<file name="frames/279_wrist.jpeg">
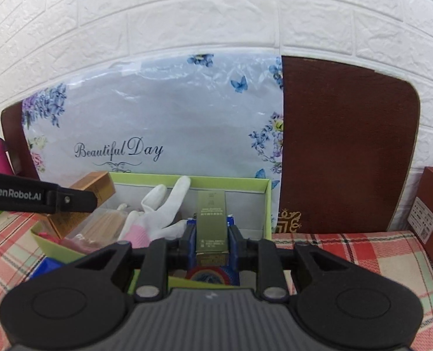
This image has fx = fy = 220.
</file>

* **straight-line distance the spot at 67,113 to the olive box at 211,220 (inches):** 12
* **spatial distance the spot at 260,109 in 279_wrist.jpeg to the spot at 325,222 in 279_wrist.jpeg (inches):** 8
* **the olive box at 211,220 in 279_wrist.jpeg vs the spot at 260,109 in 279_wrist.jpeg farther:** spot at 260,109 in 279_wrist.jpeg
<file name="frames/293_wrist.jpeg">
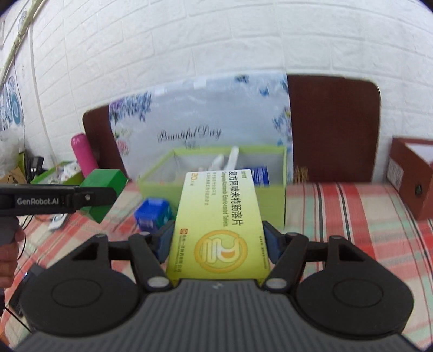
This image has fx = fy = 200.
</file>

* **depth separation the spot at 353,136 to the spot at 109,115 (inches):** 6
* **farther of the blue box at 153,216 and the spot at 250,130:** spot at 250,130
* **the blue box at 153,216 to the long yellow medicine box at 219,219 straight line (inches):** 9
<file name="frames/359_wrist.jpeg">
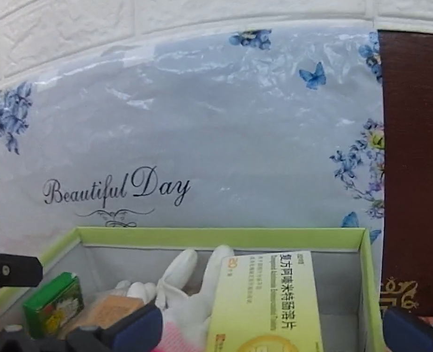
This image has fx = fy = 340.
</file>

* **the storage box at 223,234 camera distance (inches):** 11
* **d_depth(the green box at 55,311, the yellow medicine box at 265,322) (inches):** 3
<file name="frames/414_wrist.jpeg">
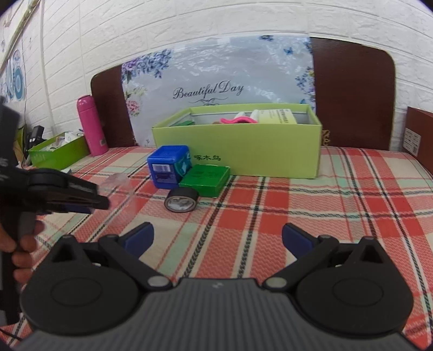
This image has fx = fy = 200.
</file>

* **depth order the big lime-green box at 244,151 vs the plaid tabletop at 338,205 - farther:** big lime-green box
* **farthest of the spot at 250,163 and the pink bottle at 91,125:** pink bottle at 91,125
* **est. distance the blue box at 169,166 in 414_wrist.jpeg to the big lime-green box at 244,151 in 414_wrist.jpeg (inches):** 5
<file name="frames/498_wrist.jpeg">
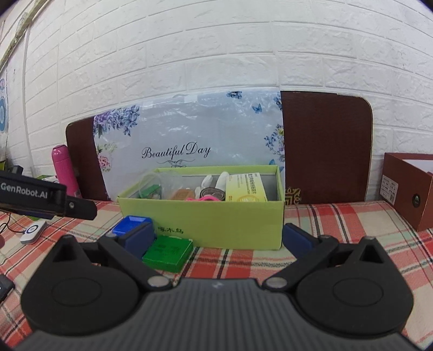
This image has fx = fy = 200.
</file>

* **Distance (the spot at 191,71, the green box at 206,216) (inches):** 13
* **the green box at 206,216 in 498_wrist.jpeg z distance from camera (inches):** 12
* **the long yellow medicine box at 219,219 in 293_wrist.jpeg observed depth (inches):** 5
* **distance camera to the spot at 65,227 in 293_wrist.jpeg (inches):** 16
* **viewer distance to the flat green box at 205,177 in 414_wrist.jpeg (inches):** 12
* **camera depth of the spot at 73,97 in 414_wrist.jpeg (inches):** 23
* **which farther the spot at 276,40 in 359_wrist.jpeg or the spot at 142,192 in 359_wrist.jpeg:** spot at 142,192 in 359_wrist.jpeg
